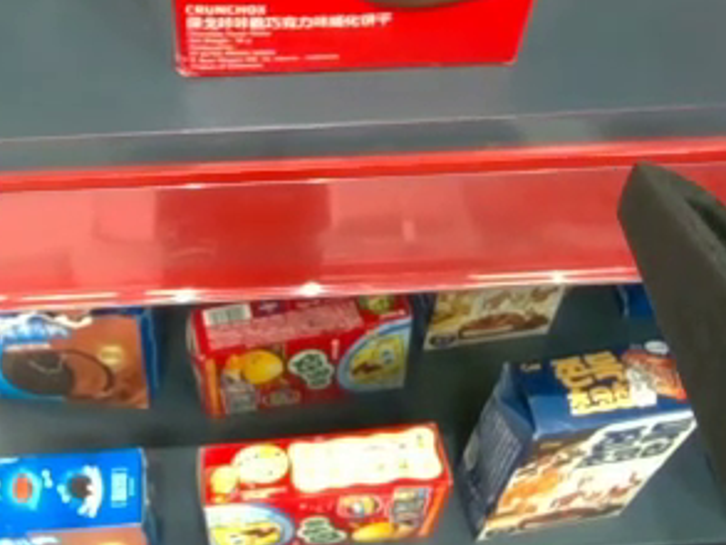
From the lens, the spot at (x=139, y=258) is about 21.2 cm away.
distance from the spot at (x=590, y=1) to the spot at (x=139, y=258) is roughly 15.5 cm
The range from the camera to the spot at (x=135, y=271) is 21.4 cm.
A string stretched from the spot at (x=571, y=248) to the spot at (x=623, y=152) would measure 2.9 cm.
